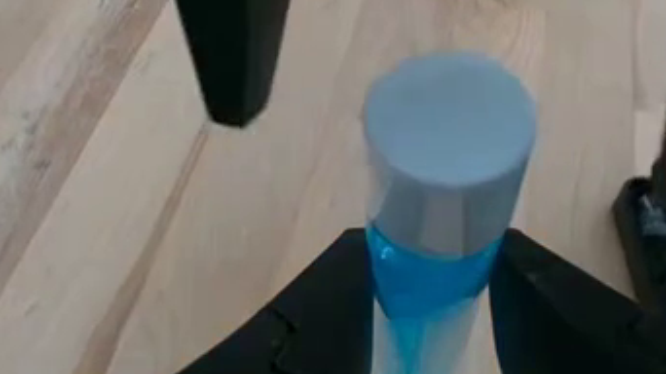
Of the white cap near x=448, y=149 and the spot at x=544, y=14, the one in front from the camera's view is the white cap near x=448, y=149.
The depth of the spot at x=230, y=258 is 0.25 m.
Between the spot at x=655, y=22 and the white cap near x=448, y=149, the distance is 0.31 m.
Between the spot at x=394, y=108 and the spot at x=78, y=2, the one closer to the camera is the spot at x=394, y=108.
